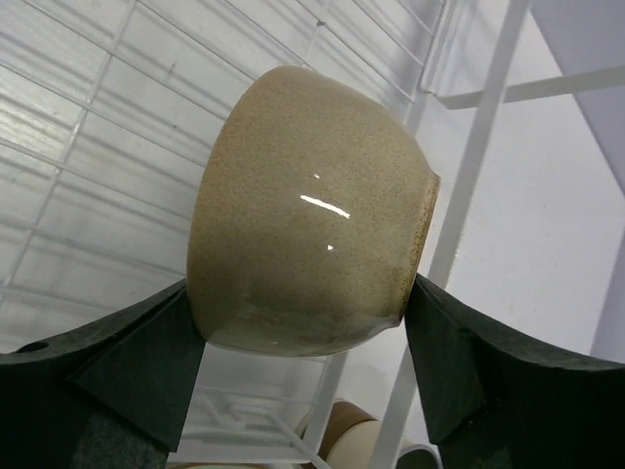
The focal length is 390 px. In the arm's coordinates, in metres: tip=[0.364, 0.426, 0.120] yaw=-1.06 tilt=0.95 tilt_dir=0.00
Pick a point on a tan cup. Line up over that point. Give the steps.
Tan cup: at (319, 188)
Going straight down, the gripper lands at: (306, 280)
Gap right in the image ~ -0.019 m (measured in the arm's xy plane; from this camera angle, the point appears right of the landing spot)
Gap up in the image ~ 0.035 m
Image right, in the arm's axes = (cos(yaw), sin(yaw)) = (cos(-1.06), sin(-1.06)) = (0.489, -0.872)
Image up, in the arm's axes = (-sin(yaw), cos(yaw)) = (0.872, 0.489)
Move = gap right * image right + gap up * image up = -0.019 * (0.489, -0.872) + 0.035 * (0.872, 0.489) = (0.021, 0.034) m
Goal = tip + move = (0.364, 0.426) + (0.021, 0.034) = (0.385, 0.460) m
Distance to move = sqrt(0.021**2 + 0.034**2) = 0.040 m
Lined up before the move (within 0.02 m)? 0.040 >= 0.02, so no
